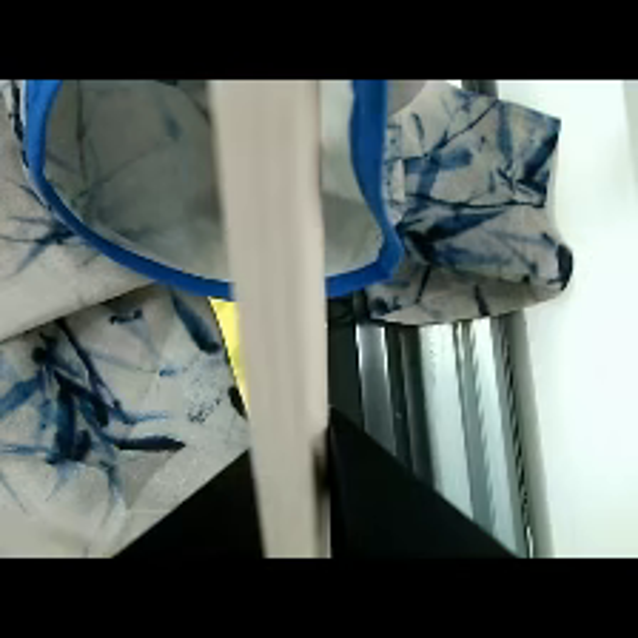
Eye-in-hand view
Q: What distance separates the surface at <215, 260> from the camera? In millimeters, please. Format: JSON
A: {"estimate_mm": 227}
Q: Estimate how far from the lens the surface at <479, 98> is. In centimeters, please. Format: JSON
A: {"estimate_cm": 27.3}
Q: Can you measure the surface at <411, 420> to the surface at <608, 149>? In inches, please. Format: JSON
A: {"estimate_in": 5.8}
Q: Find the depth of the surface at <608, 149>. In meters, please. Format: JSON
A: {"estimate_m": 0.295}
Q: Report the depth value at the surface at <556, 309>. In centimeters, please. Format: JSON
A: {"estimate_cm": 28.3}
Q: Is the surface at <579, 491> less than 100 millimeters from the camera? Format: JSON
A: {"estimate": false}
